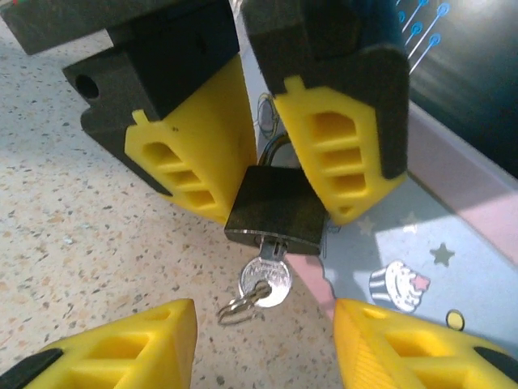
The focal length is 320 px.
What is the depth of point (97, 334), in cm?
7.0
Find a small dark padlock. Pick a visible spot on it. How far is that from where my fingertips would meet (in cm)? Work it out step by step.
Where the fingertips would meet: pixel (264, 315), depth ≈ 9.3 cm
Small dark padlock: pixel (278, 207), depth ≈ 10.2 cm
Ahead = object depth - fingertip depth = 10.2 - 9.3 = 0.9 cm
Right of the fingertips ≈ 0.4 cm
Down from the fingertips ≈ -3.2 cm
Total distance = √(ahead² + right² + down²) = √(0.9² + 0.4² + (-3.2)²) = 3.3 cm
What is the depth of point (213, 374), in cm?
13.4
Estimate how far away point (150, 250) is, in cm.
16.3
